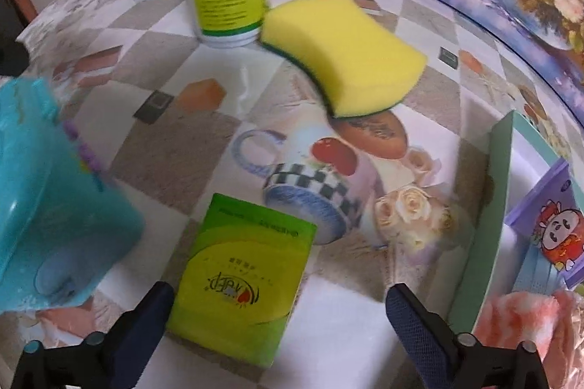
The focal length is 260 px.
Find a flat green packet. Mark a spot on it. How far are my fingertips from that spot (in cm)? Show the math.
Where the fingertips would meet: at (280, 279), depth ≈ 12.9 cm
Flat green packet: at (242, 280), depth ≈ 9.7 cm
Ahead = object depth - fingertip depth = 9.7 - 12.9 = -3.2 cm
Right of the fingertips ≈ -1.5 cm
Down from the fingertips ≈ -0.8 cm
Distance = √(ahead² + right² + down²) = √((-3.2)² + (-1.5)² + (-0.8)²) = 3.6 cm
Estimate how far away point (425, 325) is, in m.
0.07
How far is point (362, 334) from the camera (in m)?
0.11
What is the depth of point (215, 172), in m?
0.13
